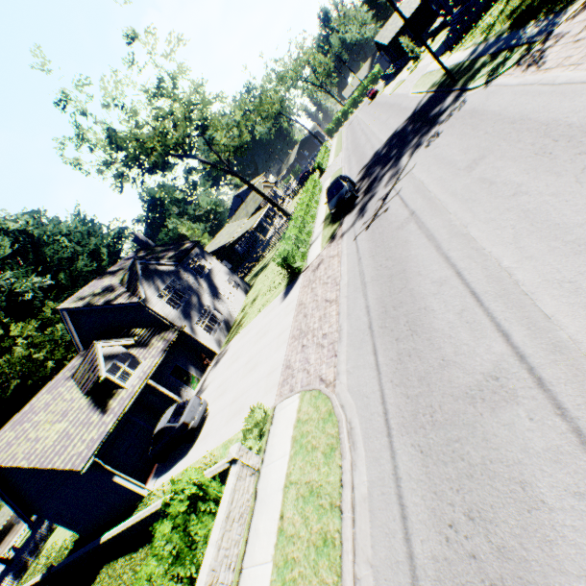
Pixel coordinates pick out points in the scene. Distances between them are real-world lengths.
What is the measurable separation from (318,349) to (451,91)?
18.1m

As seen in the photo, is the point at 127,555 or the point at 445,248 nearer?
the point at 445,248

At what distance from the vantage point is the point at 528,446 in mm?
4138

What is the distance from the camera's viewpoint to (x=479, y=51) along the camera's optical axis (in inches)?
730

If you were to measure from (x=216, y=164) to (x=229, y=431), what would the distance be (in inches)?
1107

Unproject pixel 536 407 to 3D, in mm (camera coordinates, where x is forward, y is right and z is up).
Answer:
(4352, 3401, -1599)

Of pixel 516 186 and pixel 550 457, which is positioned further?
pixel 516 186

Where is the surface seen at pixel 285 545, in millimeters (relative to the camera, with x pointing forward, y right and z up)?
(6227, -144, -5060)

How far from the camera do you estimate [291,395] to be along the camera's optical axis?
9.99 meters

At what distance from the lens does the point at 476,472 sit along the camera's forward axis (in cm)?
444

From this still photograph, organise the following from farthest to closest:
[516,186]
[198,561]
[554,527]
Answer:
[516,186], [198,561], [554,527]

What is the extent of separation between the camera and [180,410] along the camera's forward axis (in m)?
15.5

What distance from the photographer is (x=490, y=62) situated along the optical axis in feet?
50.8

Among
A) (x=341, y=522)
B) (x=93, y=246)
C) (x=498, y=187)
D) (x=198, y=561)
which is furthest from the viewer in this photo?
(x=93, y=246)

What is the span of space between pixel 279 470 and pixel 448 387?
486cm

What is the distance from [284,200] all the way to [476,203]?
165ft

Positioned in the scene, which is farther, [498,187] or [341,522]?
[498,187]

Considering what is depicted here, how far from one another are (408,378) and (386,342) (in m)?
1.45

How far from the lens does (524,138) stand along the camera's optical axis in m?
8.82

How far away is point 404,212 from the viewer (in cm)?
1231

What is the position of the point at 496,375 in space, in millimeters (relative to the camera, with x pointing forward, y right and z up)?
(5106, 3339, -1345)

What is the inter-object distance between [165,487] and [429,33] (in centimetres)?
5796

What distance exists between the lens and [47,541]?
32.3m
